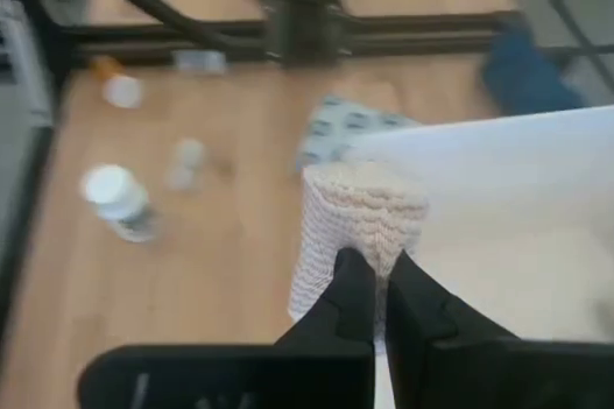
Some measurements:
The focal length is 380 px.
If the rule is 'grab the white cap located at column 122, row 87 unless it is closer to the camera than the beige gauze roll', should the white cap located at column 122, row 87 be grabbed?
yes

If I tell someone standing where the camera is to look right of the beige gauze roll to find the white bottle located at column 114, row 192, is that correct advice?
no

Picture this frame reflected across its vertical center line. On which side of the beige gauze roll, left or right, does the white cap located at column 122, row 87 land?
right

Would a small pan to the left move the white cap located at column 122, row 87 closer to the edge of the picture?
no

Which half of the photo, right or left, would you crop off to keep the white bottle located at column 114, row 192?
right

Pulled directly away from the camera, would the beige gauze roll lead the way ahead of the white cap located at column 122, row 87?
no

